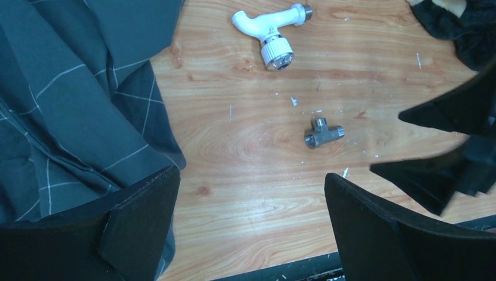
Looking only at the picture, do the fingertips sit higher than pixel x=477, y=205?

Yes.

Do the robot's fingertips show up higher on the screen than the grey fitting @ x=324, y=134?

No.

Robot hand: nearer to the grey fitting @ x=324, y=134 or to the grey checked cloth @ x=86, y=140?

The grey checked cloth.

